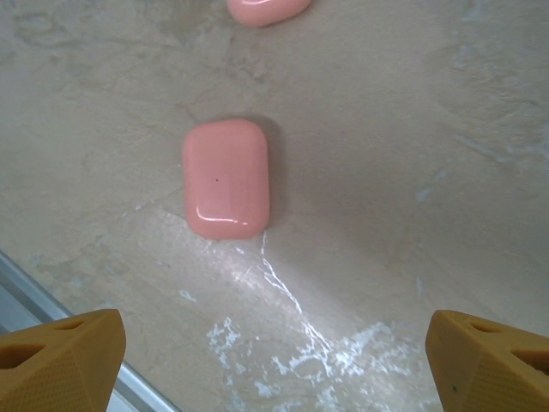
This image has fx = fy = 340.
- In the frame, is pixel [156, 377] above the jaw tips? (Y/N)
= N.
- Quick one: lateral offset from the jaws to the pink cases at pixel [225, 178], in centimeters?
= left: 2.5
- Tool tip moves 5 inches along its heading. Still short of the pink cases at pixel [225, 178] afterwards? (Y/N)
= N.
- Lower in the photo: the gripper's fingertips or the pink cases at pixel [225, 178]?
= The gripper's fingertips.
